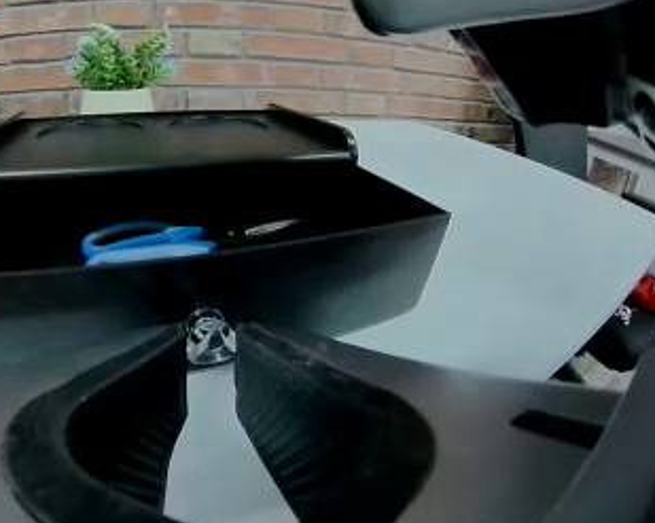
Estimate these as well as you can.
camera-to-surface at <295, 401> distance (centimetres) ... 8.3
camera-to-box near <166, 295> distance (centimetres) ... 11.5
camera-to-surface at <179, 92> distance (centimetres) ... 52.6
camera-to-surface at <446, 310> distance (centimetres) ... 22.8
camera-to-surface at <403, 333> distance (centimetres) ... 20.3
camera-to-surface at <291, 87> distance (centimetres) ... 63.4
distant one of the surface at <276, 435>, the surface at <494, 244> ... surface at <494, 244>
